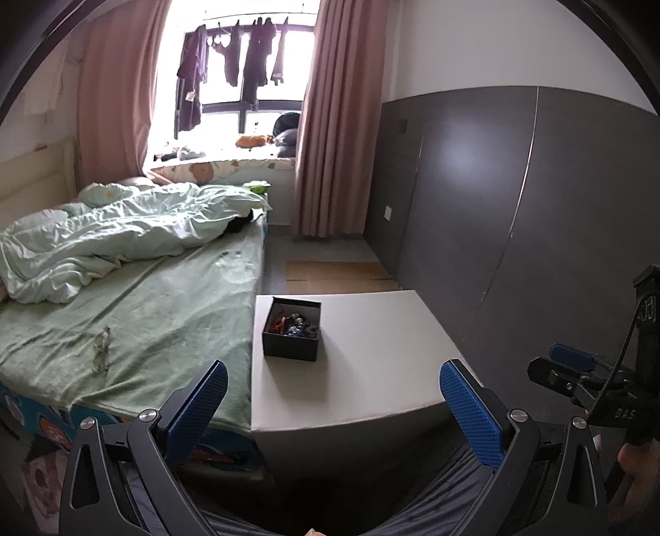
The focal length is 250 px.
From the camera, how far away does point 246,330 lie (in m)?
0.528

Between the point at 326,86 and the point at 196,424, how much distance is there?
1932 mm

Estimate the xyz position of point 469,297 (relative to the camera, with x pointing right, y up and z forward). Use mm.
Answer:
(561, -45, 929)

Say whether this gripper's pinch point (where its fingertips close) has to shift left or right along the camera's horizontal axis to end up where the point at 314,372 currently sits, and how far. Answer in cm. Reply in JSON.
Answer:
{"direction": "left", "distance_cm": 3.0}

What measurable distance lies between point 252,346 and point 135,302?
0.368 m

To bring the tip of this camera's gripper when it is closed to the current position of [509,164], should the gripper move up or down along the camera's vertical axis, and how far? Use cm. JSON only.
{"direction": "up", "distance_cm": 45.9}

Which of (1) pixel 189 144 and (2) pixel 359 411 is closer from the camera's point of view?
(2) pixel 359 411

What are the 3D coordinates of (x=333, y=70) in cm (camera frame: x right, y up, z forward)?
(1.0, 150.9, 129.1)

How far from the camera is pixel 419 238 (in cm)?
129.7

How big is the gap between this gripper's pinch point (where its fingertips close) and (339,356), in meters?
0.373

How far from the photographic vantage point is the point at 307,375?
17.29 inches

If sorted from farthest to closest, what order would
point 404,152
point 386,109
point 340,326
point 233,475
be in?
point 386,109, point 404,152, point 340,326, point 233,475

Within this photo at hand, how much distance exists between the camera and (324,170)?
1704 millimetres

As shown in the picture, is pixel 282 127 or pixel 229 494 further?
pixel 282 127

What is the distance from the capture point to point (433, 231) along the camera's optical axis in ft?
3.836

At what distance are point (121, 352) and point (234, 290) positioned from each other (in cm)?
33.9

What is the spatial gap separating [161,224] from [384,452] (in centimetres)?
98.9

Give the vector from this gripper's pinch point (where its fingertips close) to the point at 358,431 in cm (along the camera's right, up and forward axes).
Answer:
(4.6, -21.3, 25.3)

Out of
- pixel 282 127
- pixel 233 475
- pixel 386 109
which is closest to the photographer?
pixel 233 475

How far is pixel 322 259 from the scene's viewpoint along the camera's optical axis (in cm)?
178.9

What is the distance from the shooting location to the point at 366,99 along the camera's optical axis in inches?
58.19

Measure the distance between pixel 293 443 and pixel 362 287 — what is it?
1.226m

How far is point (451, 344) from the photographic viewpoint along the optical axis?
530 mm

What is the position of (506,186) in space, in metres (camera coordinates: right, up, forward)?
(0.610, 0.348, 0.680)

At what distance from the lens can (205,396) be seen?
0.088m

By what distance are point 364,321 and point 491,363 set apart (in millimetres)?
588
